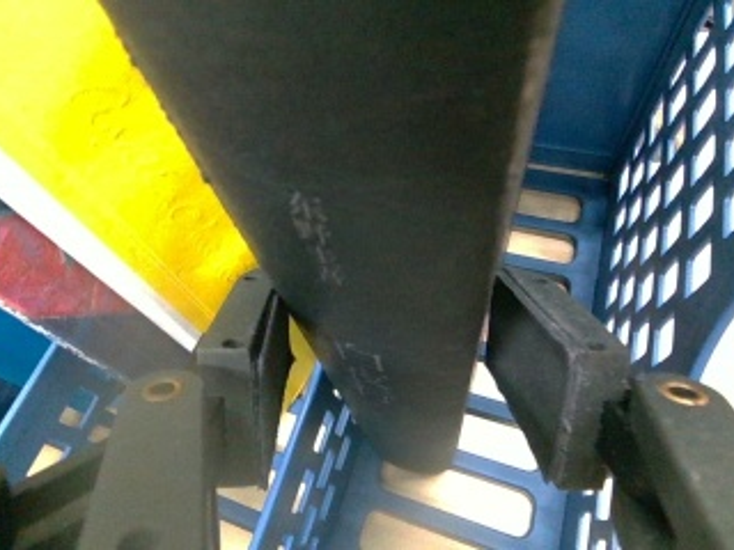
Question: How much is the distance from the yellow book at x=122, y=150 to point x=553, y=363 in millimeters?
Answer: roughly 94 mm

Question: is the yellow book at x=122, y=150 behind point x=553, y=363 depth-wise
Answer: yes

Question: Where along the depth axis is point x=88, y=365, counting from the camera in millimeters?
Answer: roughly 160 mm

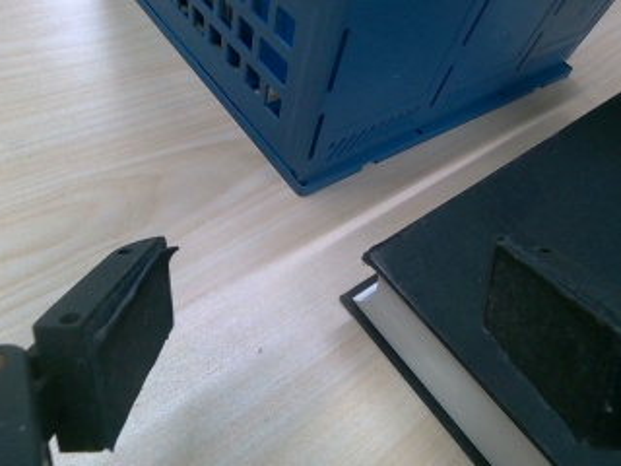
Question: How much is the distance from the rack at x=391, y=88 to the flat black book at x=577, y=195 in millimeters?
Answer: roughly 92 mm

Question: is point x=167, y=348 behind the flat black book at x=577, y=195 depth-wise
Answer: no

Question: Where along the depth axis is the rack at x=391, y=88, counting from the camera in millimeters?
Answer: roughly 186 mm

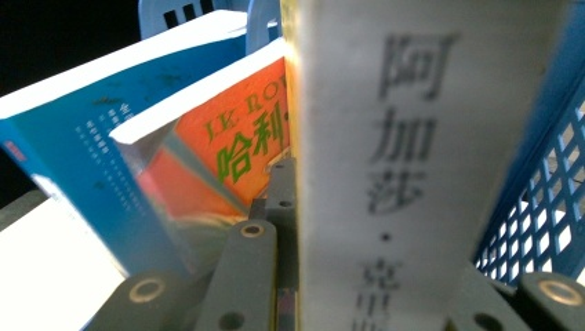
Question: How much is the distance from the orange book at x=226, y=145 to the blue book at x=90, y=138 in millimeters?
Answer: roughly 72 mm

Question: is point x=536, y=152 behind point x=261, y=93 depth-wise
Answer: yes

Question: Where along the depth axis is the orange book at x=226, y=145, counting from the camera in millimeters?
Answer: roughly 141 mm

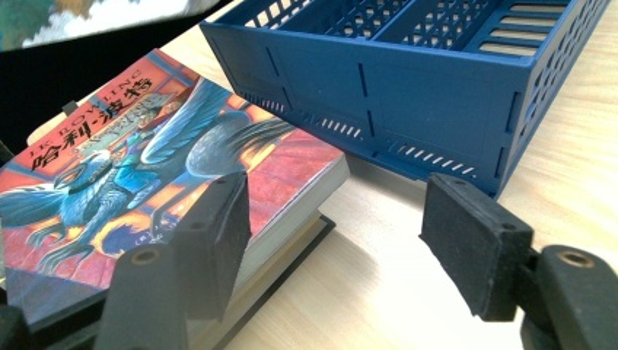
Question: How much is the distance from point x=44, y=251 to point x=395, y=175 in millimeters?
Answer: roughly 221 mm

Question: is point x=324, y=311 behind point x=395, y=175 depth-wise
Answer: no

Question: Where along the depth axis is point x=44, y=251, counting from the camera in millimeters?
Answer: roughly 177 mm

